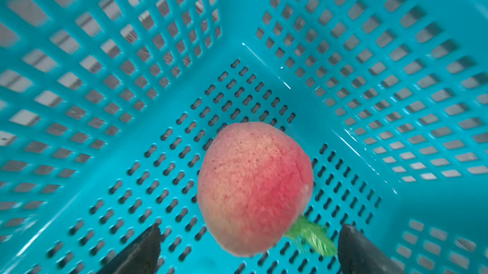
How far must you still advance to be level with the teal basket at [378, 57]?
2.2 inches
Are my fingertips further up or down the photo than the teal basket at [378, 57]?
Down
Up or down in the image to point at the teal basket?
Up
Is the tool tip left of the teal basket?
Yes
